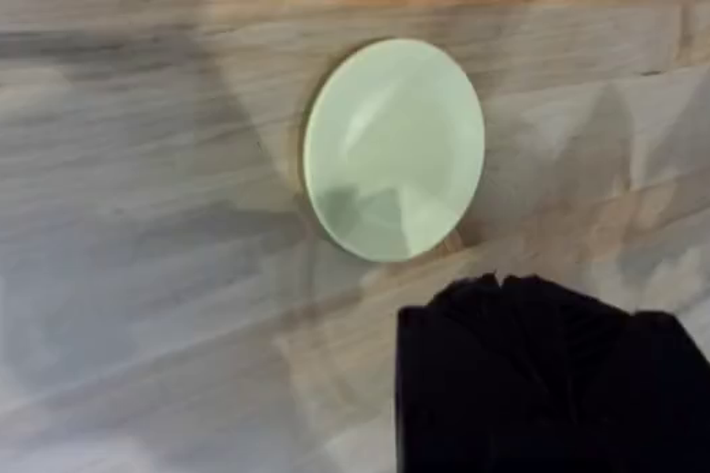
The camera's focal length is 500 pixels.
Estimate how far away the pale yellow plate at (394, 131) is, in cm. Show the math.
Physical size ≈ 11.5 cm
Edge pixels: (393, 40), (393, 261)
Size in the image = 261 − 40 = 221 px
Distance = focal length × physical size / size in the image = 500 × 11.5 / 221 = 26.0 cm
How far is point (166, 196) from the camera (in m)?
0.212
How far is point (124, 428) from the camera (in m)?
0.228
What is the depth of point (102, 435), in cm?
22.3
